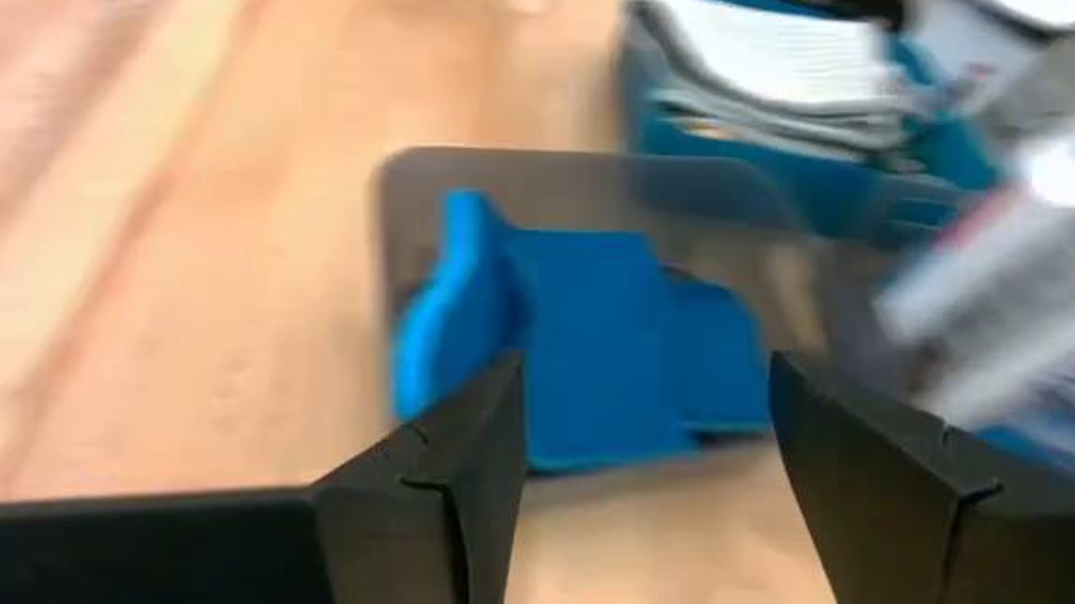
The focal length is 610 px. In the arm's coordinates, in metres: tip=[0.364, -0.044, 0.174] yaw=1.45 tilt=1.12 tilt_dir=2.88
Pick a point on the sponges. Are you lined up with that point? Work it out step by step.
Sponges: pixel (559, 352)
Where the gripper would land if it went straight down: below the image
Offset right in the image ≈ 0.003 m
Offset up in the image ≈ 0.080 m
Image right, in the arm's axes = (cos(yaw), sin(yaw)) = (cos(1.45), sin(1.45)) = (0.121, 0.993)
Image up, in the arm's axes = (-sin(yaw), cos(yaw)) = (-0.993, 0.121)
Move = offset right · image right + offset up · image up = 0.003 · (0.121, 0.993) + 0.080 · (-0.993, 0.121) = (-0.079, 0.013) m
New position = tip + move = (0.364, -0.044) + (-0.079, 0.013) = (0.285, -0.031) m
Length of the move = √((-0.079)² + 0.013²) = 0.080 m
Lined up (within 0.02 m)? 0.080 ≥ 0.02, so no
